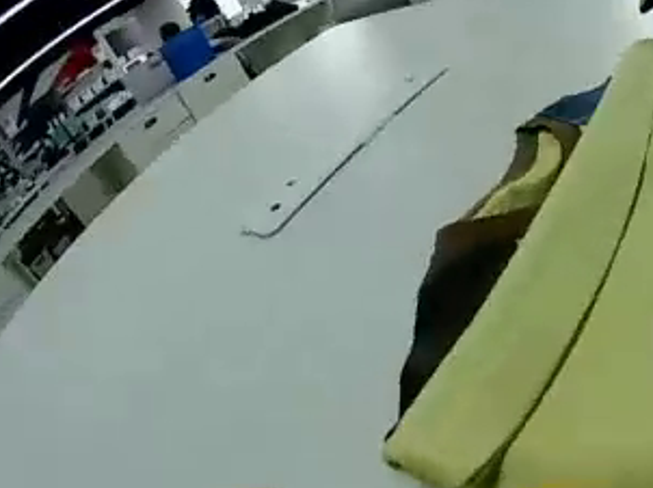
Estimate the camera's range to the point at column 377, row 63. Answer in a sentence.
It's 629 mm away.
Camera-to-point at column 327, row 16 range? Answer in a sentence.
I'd estimate 2751 mm.
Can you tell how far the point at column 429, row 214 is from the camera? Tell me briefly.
Roughly 286 mm.
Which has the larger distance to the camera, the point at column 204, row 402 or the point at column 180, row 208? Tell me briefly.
The point at column 180, row 208, by depth.
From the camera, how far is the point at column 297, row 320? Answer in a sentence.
It's 272 mm away.
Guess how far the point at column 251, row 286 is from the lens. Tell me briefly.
Estimated at 327 mm.
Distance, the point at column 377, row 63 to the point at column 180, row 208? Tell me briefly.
roughly 340 mm
